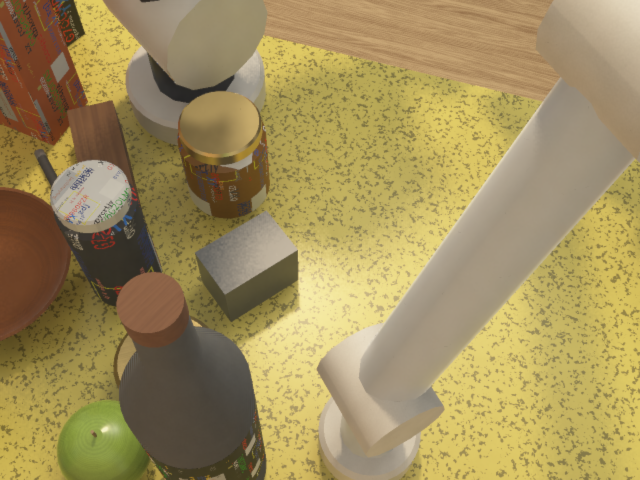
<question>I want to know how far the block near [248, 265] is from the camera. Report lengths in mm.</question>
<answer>634mm</answer>
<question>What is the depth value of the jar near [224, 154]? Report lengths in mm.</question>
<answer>635mm</answer>
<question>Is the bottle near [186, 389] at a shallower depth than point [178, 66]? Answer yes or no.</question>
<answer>yes</answer>
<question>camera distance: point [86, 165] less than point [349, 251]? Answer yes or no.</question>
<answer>yes</answer>
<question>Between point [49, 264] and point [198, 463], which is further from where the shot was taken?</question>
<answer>point [49, 264]</answer>
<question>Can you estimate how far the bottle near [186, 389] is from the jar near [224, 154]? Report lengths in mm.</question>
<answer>277mm</answer>
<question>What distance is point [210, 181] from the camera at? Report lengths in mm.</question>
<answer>662mm</answer>
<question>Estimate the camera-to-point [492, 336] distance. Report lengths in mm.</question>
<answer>665mm</answer>
